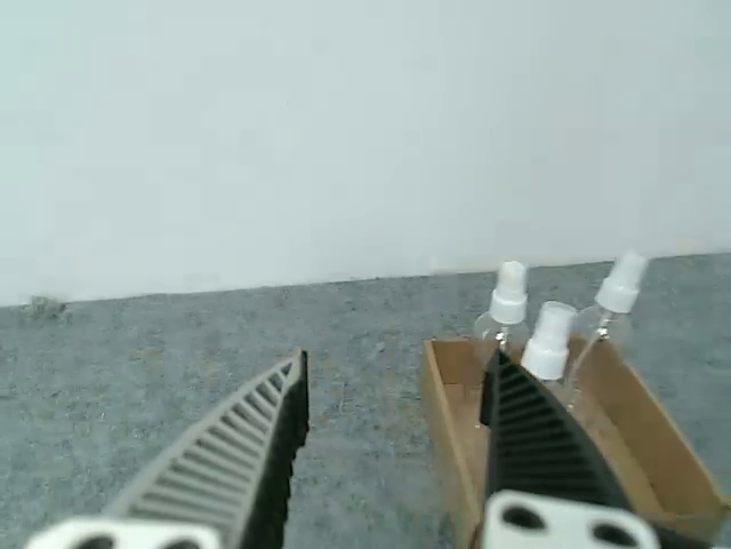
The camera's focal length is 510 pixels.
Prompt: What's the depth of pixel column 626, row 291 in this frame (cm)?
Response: about 35.0 cm

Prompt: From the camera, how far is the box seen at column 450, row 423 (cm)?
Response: about 34.1 cm

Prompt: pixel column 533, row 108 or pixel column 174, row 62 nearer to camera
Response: pixel column 174, row 62

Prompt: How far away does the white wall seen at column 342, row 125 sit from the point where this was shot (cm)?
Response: about 47.0 cm

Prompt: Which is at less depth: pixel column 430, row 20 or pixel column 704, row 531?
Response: pixel column 704, row 531

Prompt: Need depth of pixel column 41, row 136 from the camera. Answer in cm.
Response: about 42.8 cm

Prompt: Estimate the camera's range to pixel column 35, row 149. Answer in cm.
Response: about 43.3 cm

